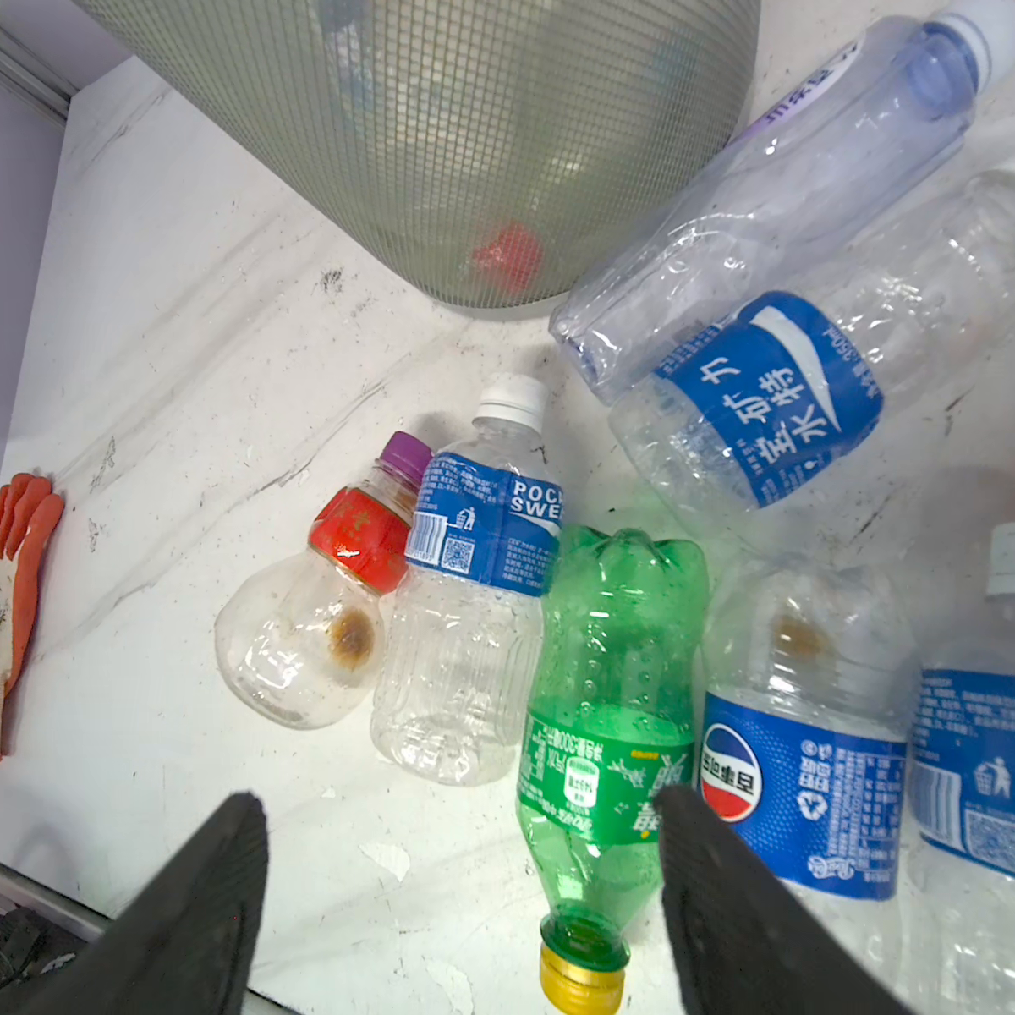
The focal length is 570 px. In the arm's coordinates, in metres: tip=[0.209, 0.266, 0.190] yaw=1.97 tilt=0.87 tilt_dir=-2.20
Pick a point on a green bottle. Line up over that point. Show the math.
Green bottle: pixel (607, 748)
Where the gripper would land: (628, 727)
Offset right in the image ≈ -0.007 m
Offset up in the image ≈ -0.007 m
Image right, in the arm's axes = (cos(yaw), sin(yaw)) = (cos(1.97), sin(1.97)) = (-0.389, 0.921)
Image up, in the arm's axes = (-sin(yaw), cos(yaw)) = (-0.921, -0.389)
Move = offset right * image right + offset up * image up = -0.007 * (-0.389, 0.921) + (-0.007) * (-0.921, -0.389) = (0.009, -0.004) m
Target = tip + move = (0.209, 0.266) + (0.009, -0.004) = (0.218, 0.262) m
Length of the move = sqrt(0.009^2 + (-0.004)^2) = 0.010 m
Lined up to begin with (within 0.02 m)? 0.010 < 0.02, so yes
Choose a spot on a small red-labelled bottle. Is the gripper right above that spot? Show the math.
Small red-labelled bottle: pixel (297, 625)
Where the gripper would land: (628, 727)
Offset right in the image ≈ -0.138 m
Offset up in the image ≈ 0.034 m
Image right, in the arm's axes = (cos(yaw), sin(yaw)) = (cos(1.97), sin(1.97)) = (-0.389, 0.921)
Image up, in the arm's axes = (-sin(yaw), cos(yaw)) = (-0.921, -0.389)
Move = offset right * image right + offset up * image up = -0.138 * (-0.389, 0.921) + 0.034 * (-0.921, -0.389) = (0.022, -0.140) m
Target = tip + move = (0.209, 0.266) + (0.022, -0.140) = (0.231, 0.126) m
Length of the move = sqrt(0.022^2 + (-0.140)^2) = 0.142 m
Lined up (within 0.02 m)? 0.142 >= 0.02, so no
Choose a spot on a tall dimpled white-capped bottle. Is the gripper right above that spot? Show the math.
Tall dimpled white-capped bottle: pixel (483, 544)
Where the gripper would land: (628, 727)
Offset right in the image ≈ -0.053 m
Offset up in the image ≈ 0.062 m
Image right, in the arm's axes = (cos(yaw), sin(yaw)) = (cos(1.97), sin(1.97)) = (-0.389, 0.921)
Image up, in the arm's axes = (-sin(yaw), cos(yaw)) = (-0.921, -0.389)
Move = offset right * image right + offset up * image up = -0.053 * (-0.389, 0.921) + 0.062 * (-0.921, -0.389) = (-0.036, -0.073) m
Target = tip + move = (0.209, 0.266) + (-0.036, -0.073) = (0.173, 0.193) m
Length of the move = sqrt((-0.036)^2 + (-0.073)^2) = 0.081 m
Lined up (within 0.02 m)? 0.081 >= 0.02, so no
